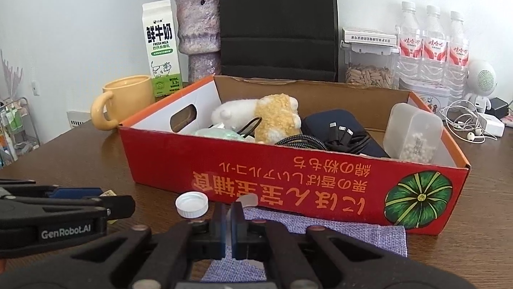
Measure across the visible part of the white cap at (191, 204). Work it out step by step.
Physical size ≈ 3.0 cm
Edge pixels: (175, 206), (208, 203)
Size in the image = √((208 − 175)² + (206 − 203)²) = 33 px
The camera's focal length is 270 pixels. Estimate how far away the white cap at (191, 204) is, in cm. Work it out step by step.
Distance from the camera = focal length × physical size ÷ size in the image = 270 × 3.0 ÷ 33 = 24.5 cm
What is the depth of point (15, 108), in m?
1.263
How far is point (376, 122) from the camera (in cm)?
36.4
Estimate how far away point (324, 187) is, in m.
0.198
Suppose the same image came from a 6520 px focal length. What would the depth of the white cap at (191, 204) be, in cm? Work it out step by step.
Distance from the camera = focal length × physical size ÷ size in the image = 6520 × 3.0 ÷ 33 = 592.7 cm
